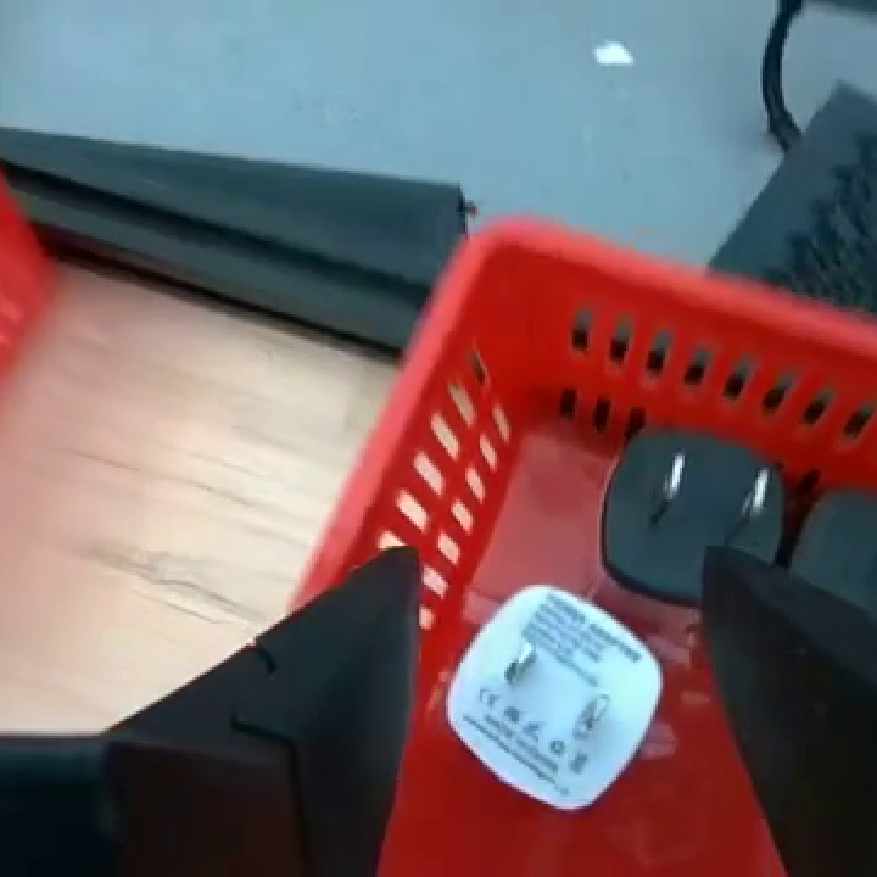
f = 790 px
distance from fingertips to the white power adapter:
0.02 meters
